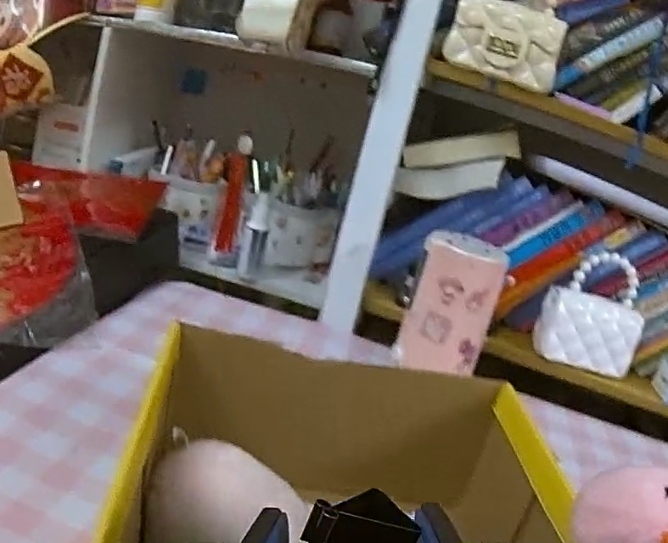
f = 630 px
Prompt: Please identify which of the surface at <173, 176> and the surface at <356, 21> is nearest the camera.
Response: The surface at <356, 21>.

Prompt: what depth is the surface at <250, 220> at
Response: 0.815 m.

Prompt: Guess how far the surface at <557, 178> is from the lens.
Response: 0.717 m.

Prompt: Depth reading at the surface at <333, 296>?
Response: 0.740 m.

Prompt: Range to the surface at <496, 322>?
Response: 0.787 m.

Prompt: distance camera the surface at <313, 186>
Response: 0.887 m.

